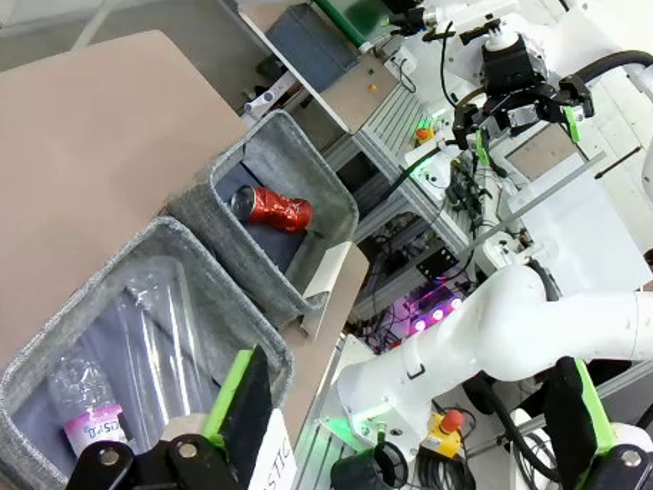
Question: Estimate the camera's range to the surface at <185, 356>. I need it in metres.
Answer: 0.560

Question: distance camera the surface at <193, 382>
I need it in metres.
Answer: 0.551

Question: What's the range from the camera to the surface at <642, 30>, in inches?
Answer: 93.2

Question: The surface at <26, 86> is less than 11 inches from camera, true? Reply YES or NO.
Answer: NO

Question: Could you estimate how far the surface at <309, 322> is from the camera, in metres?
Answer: 0.731

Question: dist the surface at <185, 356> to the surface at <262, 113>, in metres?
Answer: 1.448

